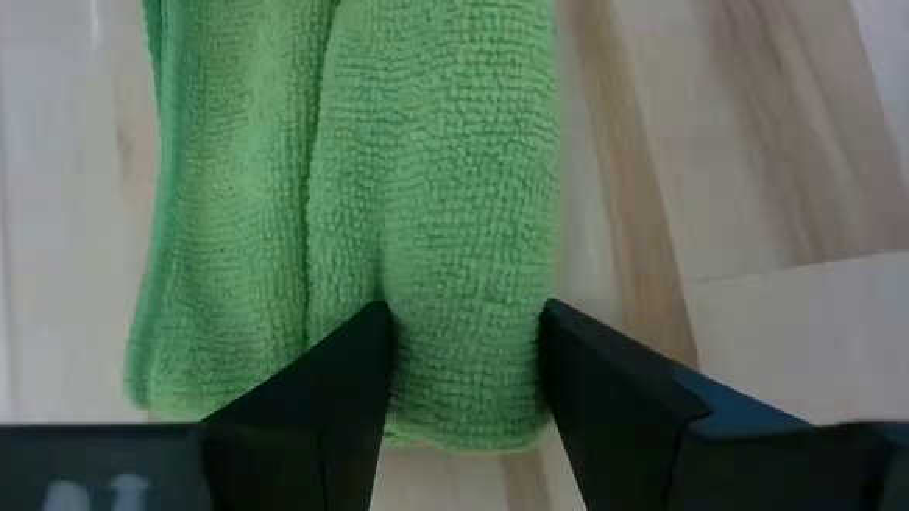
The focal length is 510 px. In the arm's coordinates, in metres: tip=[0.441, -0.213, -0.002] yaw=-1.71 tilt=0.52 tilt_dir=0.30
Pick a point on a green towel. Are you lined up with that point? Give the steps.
Green towel: at (353, 64)
Spot straight below the gripper: (461, 323)
Offset right in the picture ≈ -0.021 m
Offset up in the picture ≈ 0.057 m
Picture right, in the arm's axes = (cos(yaw), sin(yaw)) = (cos(-1.71), sin(-1.71)) = (-0.139, -0.990)
Picture up, in the arm's axes = (-sin(yaw), cos(yaw)) = (0.990, -0.139)
Move = offset right × picture right + offset up × picture up = -0.021 × (-0.139, -0.990) + 0.057 × (0.990, -0.139) = (0.059, 0.013) m
Target = tip + move = (0.441, -0.213) + (0.059, 0.013) = (0.500, -0.200) m
Length of the move = √(0.059² + 0.013²) = 0.060 m
Lined up (within 0.02 m)? 0.060 ≥ 0.02, so no
